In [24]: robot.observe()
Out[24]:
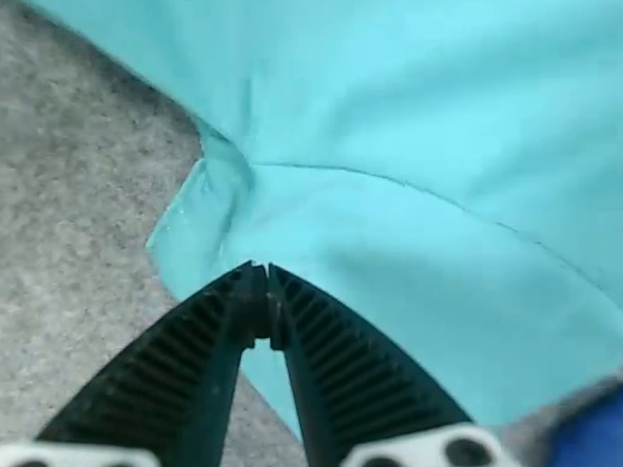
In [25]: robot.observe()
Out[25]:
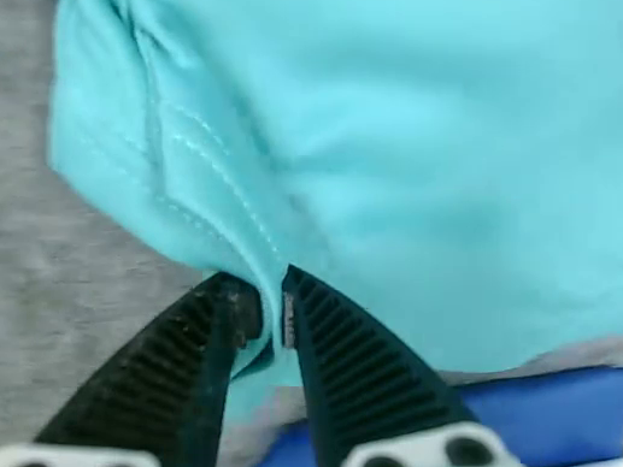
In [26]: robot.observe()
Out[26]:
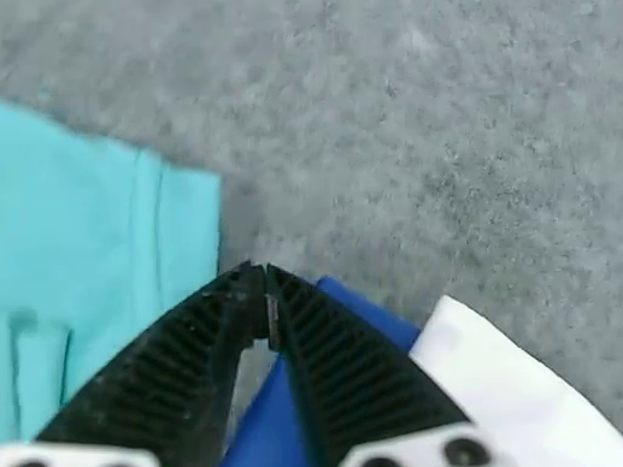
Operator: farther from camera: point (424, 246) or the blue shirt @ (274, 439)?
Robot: point (424, 246)
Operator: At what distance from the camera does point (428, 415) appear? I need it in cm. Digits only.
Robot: 8.9
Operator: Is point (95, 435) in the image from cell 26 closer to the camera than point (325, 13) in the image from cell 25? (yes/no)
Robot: Yes
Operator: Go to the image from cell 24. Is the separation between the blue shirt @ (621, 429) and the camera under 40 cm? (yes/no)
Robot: Yes
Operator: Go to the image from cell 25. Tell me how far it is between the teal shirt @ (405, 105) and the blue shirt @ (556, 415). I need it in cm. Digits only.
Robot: 13.5
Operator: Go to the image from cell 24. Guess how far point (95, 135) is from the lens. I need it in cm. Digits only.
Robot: 15.2
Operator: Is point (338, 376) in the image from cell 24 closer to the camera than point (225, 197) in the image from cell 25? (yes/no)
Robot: Yes
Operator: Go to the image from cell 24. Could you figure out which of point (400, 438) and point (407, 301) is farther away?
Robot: point (407, 301)
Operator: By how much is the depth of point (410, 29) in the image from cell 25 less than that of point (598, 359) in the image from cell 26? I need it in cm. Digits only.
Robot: 11.3
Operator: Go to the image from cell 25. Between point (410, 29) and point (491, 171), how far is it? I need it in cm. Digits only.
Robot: 4.8
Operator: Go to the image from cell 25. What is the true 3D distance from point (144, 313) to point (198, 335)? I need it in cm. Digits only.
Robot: 7.6
